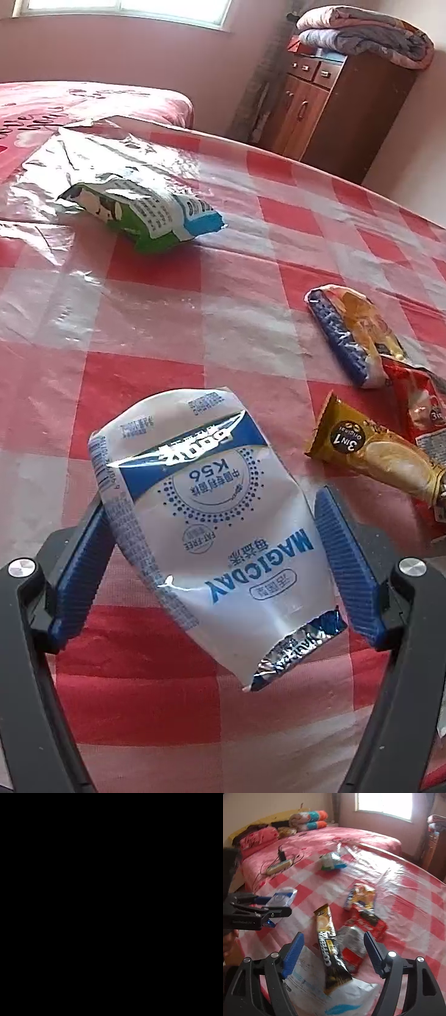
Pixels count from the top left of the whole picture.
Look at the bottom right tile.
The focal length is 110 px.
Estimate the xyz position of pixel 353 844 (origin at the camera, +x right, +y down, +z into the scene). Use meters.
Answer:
(0.091, -0.281, 0.435)

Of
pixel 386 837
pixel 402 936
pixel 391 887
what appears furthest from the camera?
pixel 386 837

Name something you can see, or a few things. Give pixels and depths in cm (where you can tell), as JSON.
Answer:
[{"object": "coffee sachet", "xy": [329, 947], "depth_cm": 12.6}, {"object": "white bag", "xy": [348, 999]}]

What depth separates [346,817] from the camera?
214.6cm

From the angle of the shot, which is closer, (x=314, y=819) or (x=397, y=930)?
(x=397, y=930)

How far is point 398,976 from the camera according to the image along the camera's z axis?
0.047 metres

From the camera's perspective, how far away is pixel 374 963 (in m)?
0.078

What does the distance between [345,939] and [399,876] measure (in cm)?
26.7

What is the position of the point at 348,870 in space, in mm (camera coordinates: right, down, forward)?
(40, -99, 299)

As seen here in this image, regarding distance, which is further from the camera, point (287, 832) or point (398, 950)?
point (287, 832)

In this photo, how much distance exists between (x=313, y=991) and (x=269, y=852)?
4.246ft

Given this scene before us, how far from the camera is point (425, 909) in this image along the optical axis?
0.637 ft

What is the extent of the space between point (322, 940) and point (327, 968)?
40 mm

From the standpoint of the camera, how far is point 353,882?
0.265 meters

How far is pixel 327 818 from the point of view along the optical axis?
7.216 feet

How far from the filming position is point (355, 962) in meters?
0.131

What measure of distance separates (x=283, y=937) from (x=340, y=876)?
0.682 ft

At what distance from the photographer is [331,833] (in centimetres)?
115.7
